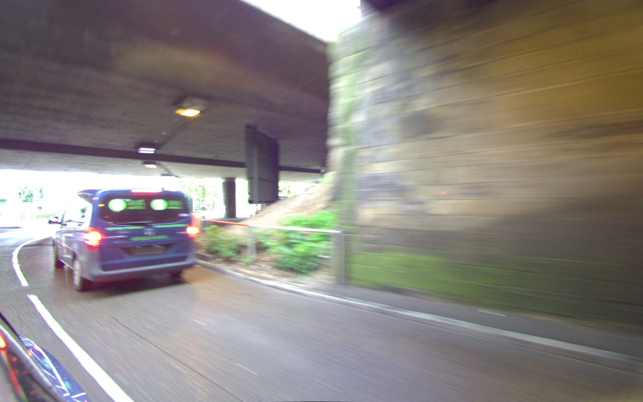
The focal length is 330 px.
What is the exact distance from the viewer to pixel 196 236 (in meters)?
6.56

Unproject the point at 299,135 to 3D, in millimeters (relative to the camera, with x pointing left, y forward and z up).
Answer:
(722, 14360, 2708)

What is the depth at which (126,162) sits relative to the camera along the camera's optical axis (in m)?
22.3

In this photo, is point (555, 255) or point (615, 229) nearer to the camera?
point (615, 229)

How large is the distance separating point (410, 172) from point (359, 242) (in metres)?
1.42

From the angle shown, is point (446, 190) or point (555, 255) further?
point (446, 190)

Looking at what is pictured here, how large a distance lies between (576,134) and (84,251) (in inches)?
274

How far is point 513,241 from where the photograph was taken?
4.09m

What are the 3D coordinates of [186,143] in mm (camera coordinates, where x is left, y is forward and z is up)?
(6084, 15596, 2563)

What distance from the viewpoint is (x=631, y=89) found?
3419mm

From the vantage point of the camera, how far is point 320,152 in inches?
745

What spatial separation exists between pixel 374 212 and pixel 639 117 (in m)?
3.22

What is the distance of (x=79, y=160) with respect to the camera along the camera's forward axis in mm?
20704

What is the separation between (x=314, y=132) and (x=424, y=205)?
976 centimetres

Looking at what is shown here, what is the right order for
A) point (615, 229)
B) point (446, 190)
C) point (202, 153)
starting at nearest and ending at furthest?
point (615, 229)
point (446, 190)
point (202, 153)

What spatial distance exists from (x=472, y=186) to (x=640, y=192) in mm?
1590

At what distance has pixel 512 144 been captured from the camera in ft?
13.6

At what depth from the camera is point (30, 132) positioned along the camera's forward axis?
12907 mm

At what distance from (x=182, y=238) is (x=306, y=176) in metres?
28.4

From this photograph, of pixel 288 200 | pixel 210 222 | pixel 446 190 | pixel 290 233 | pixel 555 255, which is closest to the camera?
pixel 555 255

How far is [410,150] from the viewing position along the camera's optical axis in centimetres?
500

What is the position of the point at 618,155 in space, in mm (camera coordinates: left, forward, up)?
(-3134, 3470, 449)
